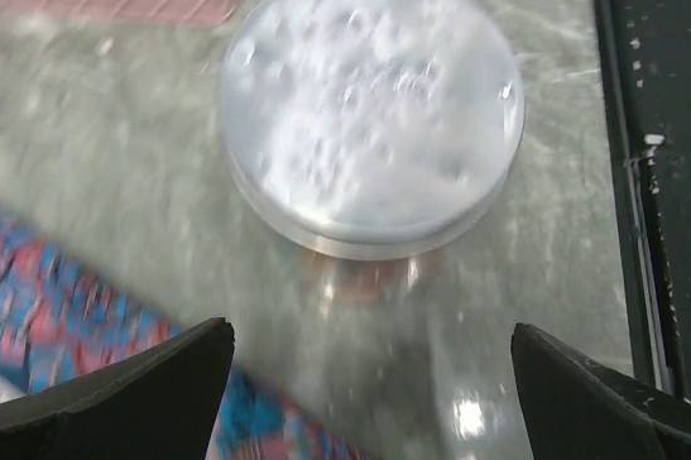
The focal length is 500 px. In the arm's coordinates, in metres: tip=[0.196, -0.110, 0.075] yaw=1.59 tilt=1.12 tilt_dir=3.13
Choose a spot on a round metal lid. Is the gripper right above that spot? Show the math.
Round metal lid: pixel (374, 101)
Where the gripper would land: (369, 354)
Offset right in the image ≈ 0.000 m
Offset up in the image ≈ 0.058 m
Image right, in the arm's axes = (cos(yaw), sin(yaw)) = (cos(1.59), sin(1.59)) = (-0.019, 1.000)
Image up, in the arm's axes = (-sin(yaw), cos(yaw)) = (-1.000, -0.019)
Move = offset right × image right + offset up × image up = 0.000 × (-0.019, 1.000) + 0.058 × (-1.000, -0.019) = (-0.058, -0.001) m
New position = tip + move = (0.196, -0.110) + (-0.058, -0.001) = (0.138, -0.111) m
Length of the move = √((-0.058)² + (-0.001)²) = 0.058 m
Lined up (within 0.02 m)? 0.058 ≥ 0.02, so no
